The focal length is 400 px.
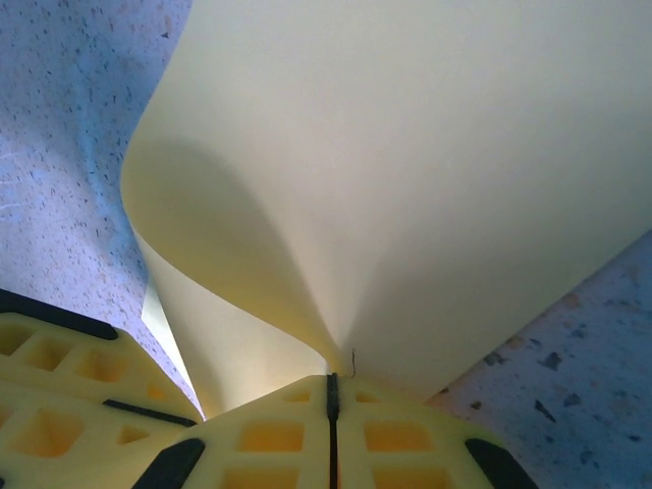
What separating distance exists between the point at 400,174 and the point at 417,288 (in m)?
0.022

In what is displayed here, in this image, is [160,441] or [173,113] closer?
[160,441]

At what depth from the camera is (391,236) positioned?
0.250 feet

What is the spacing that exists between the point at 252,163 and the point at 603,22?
68 mm

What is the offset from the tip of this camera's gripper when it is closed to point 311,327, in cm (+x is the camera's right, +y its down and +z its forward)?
(-0.5, -1.6, 0.2)

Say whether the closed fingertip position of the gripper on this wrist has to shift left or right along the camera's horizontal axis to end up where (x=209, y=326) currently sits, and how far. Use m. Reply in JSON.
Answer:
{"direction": "left", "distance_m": 0.038}

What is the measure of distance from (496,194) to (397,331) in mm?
34

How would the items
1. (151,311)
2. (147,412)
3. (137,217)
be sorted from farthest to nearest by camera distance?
(151,311) > (137,217) > (147,412)

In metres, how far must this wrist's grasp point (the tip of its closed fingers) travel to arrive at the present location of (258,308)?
0.030

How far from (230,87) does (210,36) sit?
12 millimetres

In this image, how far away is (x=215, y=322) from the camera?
0.392ft

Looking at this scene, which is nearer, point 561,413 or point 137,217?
point 561,413

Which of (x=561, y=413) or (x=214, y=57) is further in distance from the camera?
(x=214, y=57)

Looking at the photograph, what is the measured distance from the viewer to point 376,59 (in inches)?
2.65

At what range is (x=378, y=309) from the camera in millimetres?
83

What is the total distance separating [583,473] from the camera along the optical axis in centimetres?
6.6

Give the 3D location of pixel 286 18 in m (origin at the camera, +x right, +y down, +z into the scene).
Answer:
(-0.008, -0.044, 0.076)

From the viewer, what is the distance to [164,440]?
84 millimetres

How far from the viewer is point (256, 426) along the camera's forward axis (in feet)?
0.232

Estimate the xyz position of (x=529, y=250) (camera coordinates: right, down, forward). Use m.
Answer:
(0.031, 0.000, 0.061)

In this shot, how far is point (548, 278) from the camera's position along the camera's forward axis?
0.198 ft

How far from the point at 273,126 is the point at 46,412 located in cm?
7.5

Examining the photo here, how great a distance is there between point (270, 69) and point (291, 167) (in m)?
0.020

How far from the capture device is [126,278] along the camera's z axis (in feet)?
0.552

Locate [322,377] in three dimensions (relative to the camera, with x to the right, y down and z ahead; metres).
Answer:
(-0.001, 0.028, 0.087)

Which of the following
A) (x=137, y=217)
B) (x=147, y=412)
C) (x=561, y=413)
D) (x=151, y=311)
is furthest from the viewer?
(x=151, y=311)

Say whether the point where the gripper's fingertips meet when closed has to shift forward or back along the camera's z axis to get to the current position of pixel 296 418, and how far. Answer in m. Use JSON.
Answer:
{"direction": "back", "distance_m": 0.023}
